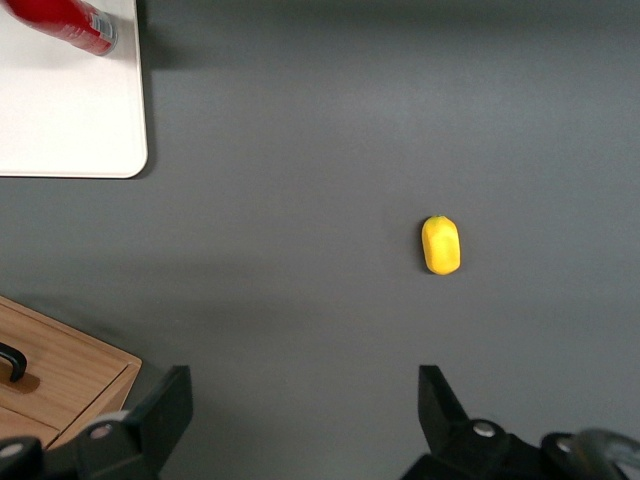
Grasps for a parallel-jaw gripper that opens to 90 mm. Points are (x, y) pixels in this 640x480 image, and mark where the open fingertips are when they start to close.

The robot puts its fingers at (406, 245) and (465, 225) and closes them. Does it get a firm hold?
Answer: Yes

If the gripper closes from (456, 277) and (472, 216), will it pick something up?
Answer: No

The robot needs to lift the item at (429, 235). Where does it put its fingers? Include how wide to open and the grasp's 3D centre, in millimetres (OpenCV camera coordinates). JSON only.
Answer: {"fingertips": [[430, 273], [442, 210]], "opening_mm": 89, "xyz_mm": [155, 3, 535]}

